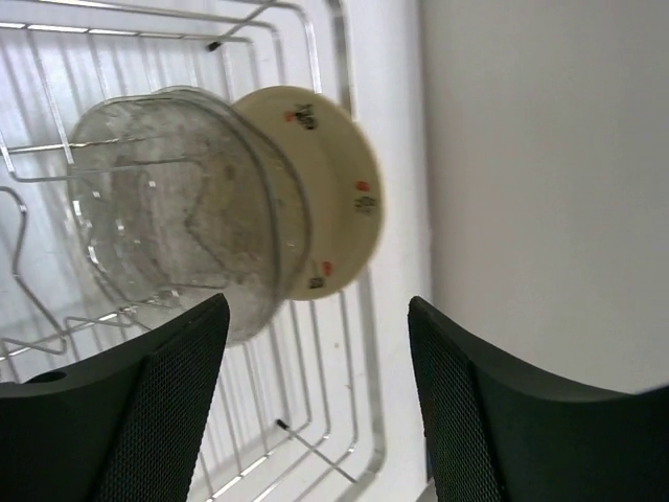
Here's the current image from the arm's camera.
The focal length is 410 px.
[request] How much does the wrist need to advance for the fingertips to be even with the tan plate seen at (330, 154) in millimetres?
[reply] ~149 millimetres
